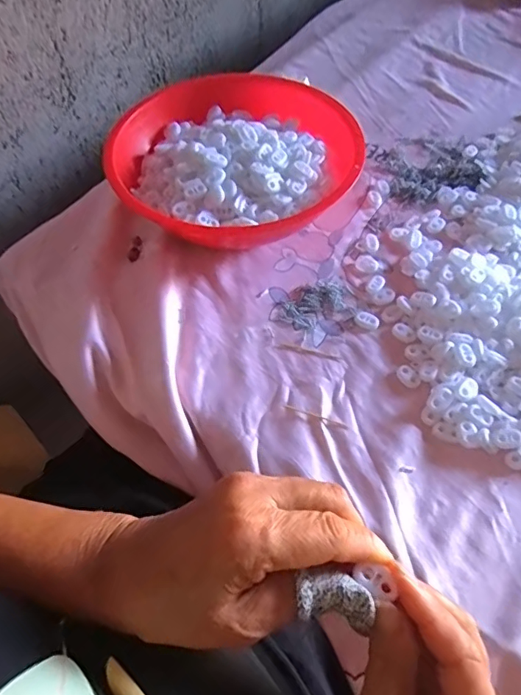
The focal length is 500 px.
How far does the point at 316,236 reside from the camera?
52.6 cm

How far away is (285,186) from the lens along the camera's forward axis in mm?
467

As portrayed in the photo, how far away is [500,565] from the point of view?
1.134 ft

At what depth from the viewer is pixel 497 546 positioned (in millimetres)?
353

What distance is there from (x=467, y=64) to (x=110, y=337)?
2.104ft

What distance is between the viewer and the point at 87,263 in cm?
49.7

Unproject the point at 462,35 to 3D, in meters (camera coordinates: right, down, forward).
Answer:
(0.303, -0.468, 0.747)

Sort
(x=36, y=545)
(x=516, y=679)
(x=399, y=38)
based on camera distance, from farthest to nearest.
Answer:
(x=399, y=38)
(x=516, y=679)
(x=36, y=545)

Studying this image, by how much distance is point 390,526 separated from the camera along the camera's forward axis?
0.357 m

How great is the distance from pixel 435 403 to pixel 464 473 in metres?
0.057

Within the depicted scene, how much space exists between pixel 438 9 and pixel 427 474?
0.771 meters

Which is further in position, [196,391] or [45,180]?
[45,180]

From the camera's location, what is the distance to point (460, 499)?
37.3 cm

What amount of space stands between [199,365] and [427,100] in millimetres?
482

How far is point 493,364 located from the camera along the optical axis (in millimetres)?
422

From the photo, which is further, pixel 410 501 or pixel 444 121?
pixel 444 121

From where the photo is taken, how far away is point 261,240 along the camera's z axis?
19.26 inches

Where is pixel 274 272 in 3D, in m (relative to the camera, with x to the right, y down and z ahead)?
(0.014, -0.075, 0.497)

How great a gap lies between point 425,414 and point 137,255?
31.8 cm

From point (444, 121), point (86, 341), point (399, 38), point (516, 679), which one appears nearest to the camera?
point (516, 679)

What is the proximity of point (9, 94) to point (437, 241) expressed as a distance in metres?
0.551

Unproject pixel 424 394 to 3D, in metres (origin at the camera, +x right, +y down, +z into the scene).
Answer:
(0.137, 0.039, 0.417)

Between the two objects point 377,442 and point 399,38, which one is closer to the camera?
point 377,442
